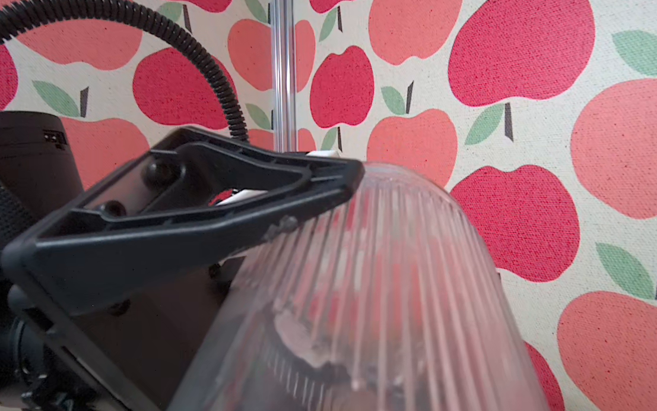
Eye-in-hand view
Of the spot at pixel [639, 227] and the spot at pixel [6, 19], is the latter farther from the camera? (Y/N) N
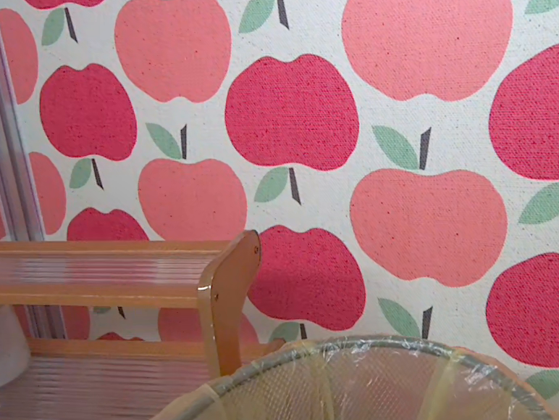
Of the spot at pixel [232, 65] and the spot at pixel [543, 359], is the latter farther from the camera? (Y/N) N
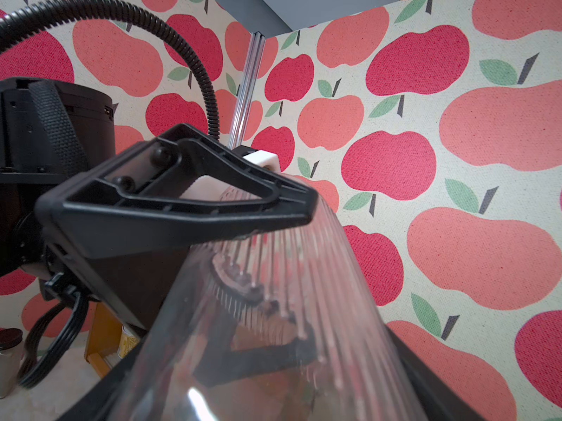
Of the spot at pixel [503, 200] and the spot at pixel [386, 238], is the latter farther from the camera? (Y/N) Y
